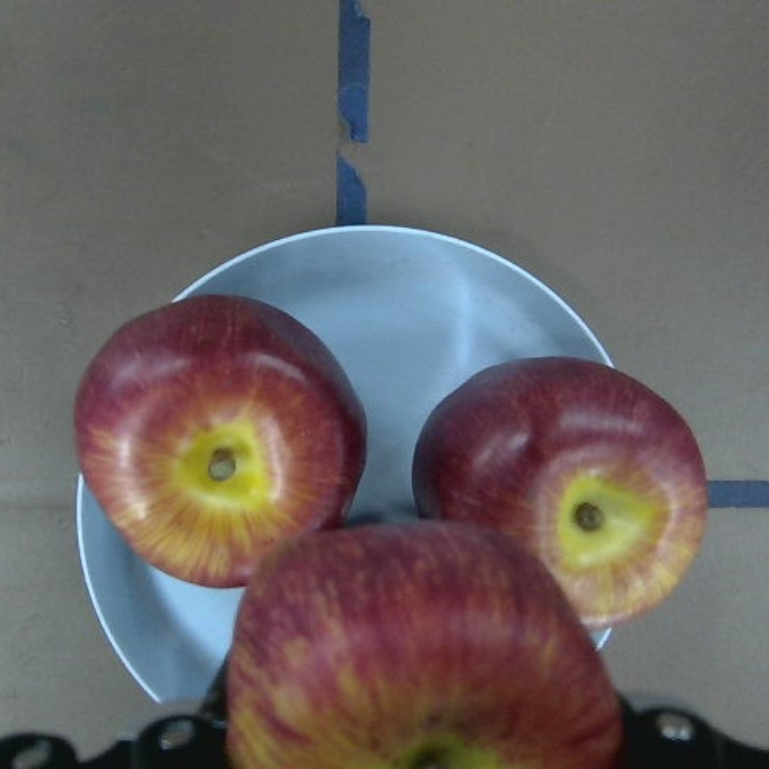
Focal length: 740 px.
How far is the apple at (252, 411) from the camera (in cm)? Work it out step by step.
True size: about 6.8 cm
Opposite edges: (101, 504), (335, 360)
Size in pixels = sqrt((335 - 101)^2 + (504 - 360)^2) = 275 px
Depth = focal length * true size / size in pixels = 740 * 6.8 / 275 = 18.3 cm
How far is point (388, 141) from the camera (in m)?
0.241
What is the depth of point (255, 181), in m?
0.240
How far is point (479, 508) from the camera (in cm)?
19.1
